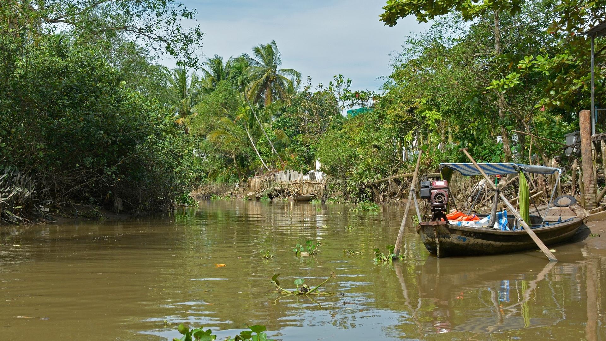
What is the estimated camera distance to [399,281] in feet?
21.7

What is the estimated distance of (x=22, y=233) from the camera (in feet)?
37.9

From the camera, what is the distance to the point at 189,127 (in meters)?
40.2

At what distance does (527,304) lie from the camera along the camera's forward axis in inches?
211

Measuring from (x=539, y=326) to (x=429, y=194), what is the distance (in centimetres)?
356

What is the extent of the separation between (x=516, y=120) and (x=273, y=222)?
310 inches

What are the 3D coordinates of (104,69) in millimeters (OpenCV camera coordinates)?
(-5379, -2730, 14445)

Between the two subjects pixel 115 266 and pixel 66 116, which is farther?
pixel 66 116

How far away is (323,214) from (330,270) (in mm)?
11796

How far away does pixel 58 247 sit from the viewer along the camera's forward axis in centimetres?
936

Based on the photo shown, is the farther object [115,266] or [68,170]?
[68,170]

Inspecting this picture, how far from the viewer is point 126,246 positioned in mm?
9672

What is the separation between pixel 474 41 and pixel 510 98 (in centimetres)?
221

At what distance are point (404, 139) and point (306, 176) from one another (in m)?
9.53

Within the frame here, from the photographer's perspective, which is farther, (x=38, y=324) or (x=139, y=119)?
(x=139, y=119)

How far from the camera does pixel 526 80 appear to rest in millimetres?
16297

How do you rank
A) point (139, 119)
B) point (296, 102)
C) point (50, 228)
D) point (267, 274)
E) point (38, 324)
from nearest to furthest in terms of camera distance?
point (38, 324)
point (267, 274)
point (50, 228)
point (139, 119)
point (296, 102)

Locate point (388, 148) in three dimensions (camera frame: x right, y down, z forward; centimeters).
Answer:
(372, -97, 2317)

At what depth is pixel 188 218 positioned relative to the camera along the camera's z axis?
1759cm

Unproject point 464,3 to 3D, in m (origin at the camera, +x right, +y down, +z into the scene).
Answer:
(2.78, -2.86, 9.17)

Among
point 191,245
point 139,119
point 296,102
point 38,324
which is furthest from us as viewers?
point 296,102

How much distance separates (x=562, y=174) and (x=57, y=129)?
42.5 ft

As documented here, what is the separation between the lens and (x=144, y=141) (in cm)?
1585
